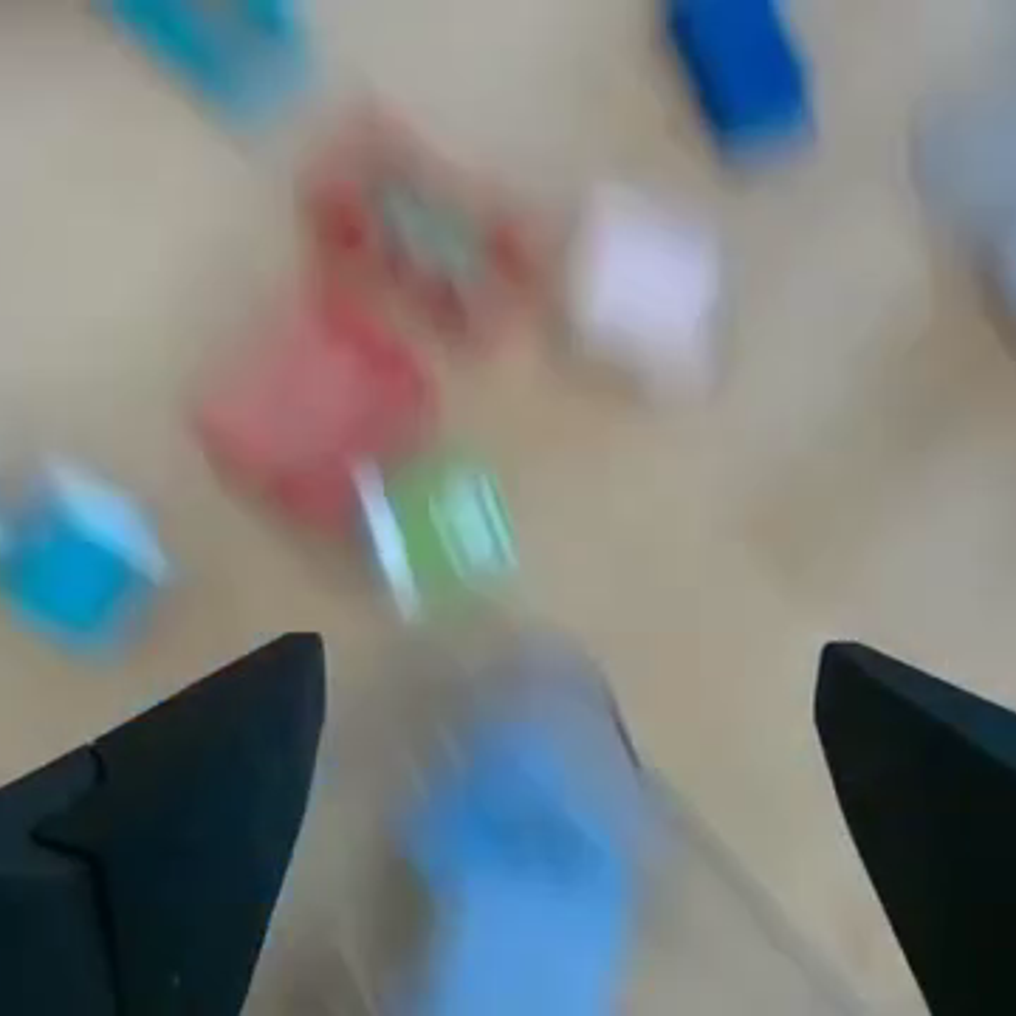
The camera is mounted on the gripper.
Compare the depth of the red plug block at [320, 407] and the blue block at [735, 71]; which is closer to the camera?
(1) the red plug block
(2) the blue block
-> 1
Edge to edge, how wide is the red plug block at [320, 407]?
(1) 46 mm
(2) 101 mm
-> 1
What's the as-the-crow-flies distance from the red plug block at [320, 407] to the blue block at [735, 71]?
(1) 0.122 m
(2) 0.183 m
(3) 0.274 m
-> 2
